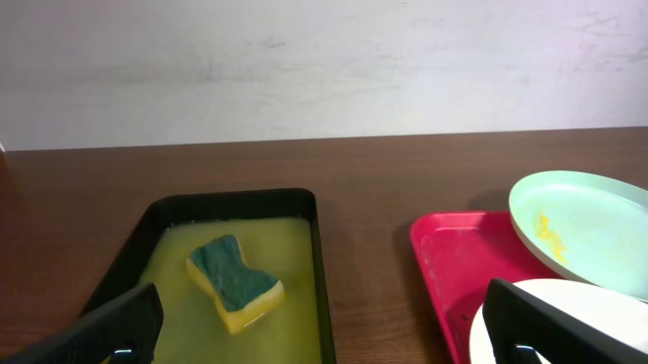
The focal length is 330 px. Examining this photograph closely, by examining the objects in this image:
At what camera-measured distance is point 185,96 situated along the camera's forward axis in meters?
0.568

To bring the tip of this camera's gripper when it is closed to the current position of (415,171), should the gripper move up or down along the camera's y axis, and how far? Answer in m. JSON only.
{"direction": "up", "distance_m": 0.052}

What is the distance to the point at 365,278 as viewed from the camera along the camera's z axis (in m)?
0.323

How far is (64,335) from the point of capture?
0.063 m

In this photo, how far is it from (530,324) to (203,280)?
0.902ft

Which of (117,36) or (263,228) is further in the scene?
(117,36)

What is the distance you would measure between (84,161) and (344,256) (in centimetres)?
49.4

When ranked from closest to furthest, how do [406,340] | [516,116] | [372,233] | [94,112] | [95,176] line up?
[406,340] → [372,233] → [95,176] → [94,112] → [516,116]

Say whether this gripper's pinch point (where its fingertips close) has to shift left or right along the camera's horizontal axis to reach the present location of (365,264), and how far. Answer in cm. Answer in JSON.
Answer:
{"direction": "right", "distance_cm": 4.2}

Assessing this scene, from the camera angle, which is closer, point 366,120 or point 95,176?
point 95,176

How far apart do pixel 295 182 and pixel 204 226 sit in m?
0.148

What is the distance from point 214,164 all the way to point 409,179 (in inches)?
12.29

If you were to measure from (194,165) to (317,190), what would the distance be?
0.722 feet

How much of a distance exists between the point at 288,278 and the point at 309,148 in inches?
12.21

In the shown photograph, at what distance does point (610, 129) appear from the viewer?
64.2 cm

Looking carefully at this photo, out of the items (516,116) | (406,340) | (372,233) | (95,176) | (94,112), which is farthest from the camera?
(516,116)

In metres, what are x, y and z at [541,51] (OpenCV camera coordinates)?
(0.379, -0.232, 0.571)

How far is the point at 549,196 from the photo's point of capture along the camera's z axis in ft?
1.304

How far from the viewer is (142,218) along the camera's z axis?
349 mm

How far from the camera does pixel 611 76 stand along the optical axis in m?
0.602

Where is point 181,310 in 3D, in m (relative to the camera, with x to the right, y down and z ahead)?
(-0.126, 0.113, 0.287)

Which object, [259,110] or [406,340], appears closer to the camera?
[406,340]

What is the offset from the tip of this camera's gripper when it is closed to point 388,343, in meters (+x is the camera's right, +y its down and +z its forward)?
(0.052, 0.095, 0.168)

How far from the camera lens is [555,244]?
340 mm

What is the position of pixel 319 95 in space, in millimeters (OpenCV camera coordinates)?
(-10, -155, 583)

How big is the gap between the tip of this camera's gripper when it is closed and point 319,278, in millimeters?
205

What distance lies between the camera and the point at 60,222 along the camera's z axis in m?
0.409
